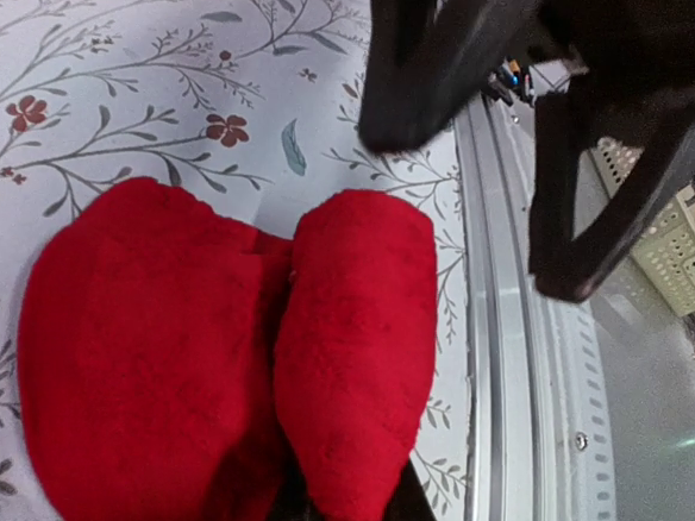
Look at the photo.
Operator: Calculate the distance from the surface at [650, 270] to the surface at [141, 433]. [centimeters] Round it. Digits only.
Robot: 51
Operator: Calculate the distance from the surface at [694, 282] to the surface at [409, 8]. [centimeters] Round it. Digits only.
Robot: 52
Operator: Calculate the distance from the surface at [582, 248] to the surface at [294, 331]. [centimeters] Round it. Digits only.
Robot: 7
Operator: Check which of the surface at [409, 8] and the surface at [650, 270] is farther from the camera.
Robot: surface at [650, 270]
